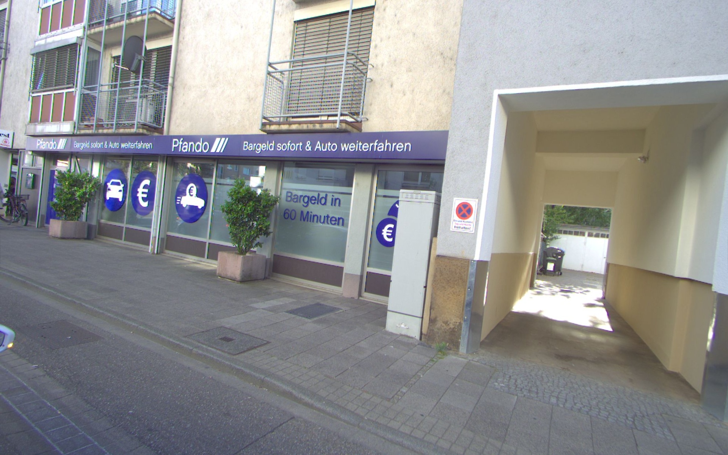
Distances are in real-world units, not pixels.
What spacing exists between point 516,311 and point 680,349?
326cm

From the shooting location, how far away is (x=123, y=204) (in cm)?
1071

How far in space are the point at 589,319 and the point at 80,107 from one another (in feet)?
47.1

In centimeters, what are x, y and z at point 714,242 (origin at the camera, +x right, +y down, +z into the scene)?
(387, 6, 415)

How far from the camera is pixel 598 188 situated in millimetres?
12745

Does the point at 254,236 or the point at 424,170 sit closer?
the point at 424,170

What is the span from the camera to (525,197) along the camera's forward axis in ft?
26.8

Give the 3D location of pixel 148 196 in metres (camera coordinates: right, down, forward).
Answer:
(-5.84, -1.05, 10.07)

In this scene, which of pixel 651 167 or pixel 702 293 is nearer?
pixel 702 293

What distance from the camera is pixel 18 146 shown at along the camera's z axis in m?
13.8

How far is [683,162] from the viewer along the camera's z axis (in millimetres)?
5209

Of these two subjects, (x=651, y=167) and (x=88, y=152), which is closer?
(x=651, y=167)

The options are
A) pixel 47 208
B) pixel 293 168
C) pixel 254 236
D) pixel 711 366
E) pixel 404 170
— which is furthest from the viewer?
pixel 47 208

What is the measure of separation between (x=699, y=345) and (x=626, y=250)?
17.7 feet

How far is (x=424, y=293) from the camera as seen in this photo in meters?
4.88

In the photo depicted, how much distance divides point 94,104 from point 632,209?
1437 cm

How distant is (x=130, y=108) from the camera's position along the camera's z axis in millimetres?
9679

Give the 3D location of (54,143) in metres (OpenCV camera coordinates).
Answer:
(-9.53, -2.77, 11.45)

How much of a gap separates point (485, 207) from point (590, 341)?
3.39 m

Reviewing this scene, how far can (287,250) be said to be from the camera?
26.5 ft

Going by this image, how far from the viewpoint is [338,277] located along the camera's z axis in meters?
7.17

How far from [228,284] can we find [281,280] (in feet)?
3.56

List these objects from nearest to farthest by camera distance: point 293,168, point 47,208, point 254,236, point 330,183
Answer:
point 254,236 → point 293,168 → point 330,183 → point 47,208
